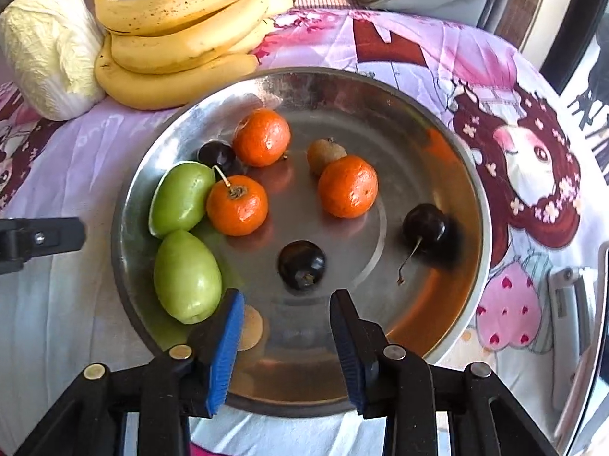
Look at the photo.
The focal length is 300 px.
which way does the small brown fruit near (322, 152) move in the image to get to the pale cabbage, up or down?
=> up
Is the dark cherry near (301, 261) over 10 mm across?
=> yes
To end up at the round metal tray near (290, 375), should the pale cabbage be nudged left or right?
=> right
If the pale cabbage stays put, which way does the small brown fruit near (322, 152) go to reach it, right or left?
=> left
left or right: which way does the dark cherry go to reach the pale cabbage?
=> left
